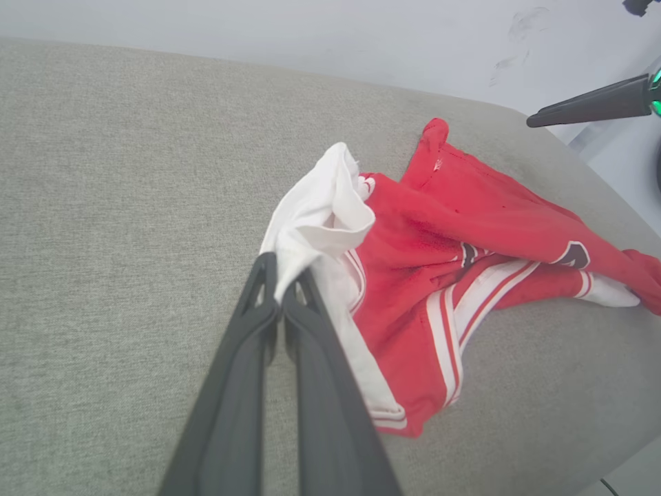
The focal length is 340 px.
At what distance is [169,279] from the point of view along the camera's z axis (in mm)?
201

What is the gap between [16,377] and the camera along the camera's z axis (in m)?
0.146

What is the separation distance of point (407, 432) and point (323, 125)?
291 mm

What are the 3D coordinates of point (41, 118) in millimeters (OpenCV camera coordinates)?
(-229, -103, 238)

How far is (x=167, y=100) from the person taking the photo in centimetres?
30.3

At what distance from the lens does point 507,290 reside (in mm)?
275

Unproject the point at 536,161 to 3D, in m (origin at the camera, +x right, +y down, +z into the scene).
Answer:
(0.287, -0.122, 0.493)

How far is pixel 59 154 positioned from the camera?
0.223 metres

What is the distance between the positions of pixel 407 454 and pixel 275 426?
0.286 feet

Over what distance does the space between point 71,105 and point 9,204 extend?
0.389ft

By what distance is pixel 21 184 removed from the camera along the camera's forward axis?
0.198m

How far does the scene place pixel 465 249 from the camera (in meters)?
0.269

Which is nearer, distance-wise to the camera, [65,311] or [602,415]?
[65,311]

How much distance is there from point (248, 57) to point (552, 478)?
0.681 meters

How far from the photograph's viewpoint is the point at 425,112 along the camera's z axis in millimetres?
469

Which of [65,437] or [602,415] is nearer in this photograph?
[65,437]

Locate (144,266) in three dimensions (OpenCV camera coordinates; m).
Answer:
(-0.116, 0.011, 0.200)

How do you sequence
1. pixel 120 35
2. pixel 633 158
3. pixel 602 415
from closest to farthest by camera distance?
1. pixel 602 415
2. pixel 120 35
3. pixel 633 158

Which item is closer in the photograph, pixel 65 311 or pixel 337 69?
pixel 65 311

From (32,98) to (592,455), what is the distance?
52.5 cm

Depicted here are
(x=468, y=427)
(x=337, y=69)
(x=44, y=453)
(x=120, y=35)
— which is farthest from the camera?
(x=337, y=69)

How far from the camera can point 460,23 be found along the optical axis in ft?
2.239

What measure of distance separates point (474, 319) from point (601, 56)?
1026 mm
